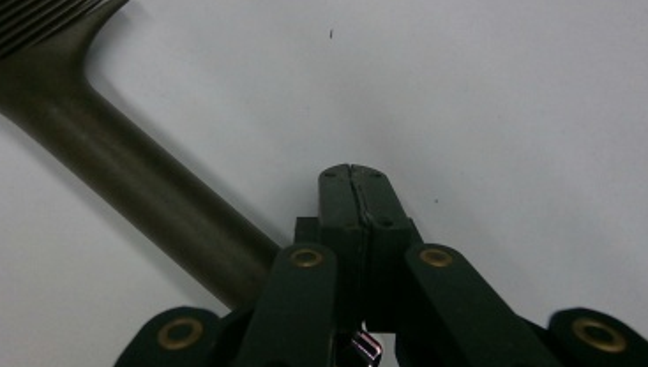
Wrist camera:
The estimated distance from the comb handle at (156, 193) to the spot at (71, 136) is 25 mm.
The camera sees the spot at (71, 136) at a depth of 94 mm.
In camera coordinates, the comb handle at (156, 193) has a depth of 96 mm.
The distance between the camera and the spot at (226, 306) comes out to 85 mm.
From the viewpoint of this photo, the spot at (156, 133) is 107 mm away.
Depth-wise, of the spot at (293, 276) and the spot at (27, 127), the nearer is the spot at (293, 276).
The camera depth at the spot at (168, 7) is 114 mm.
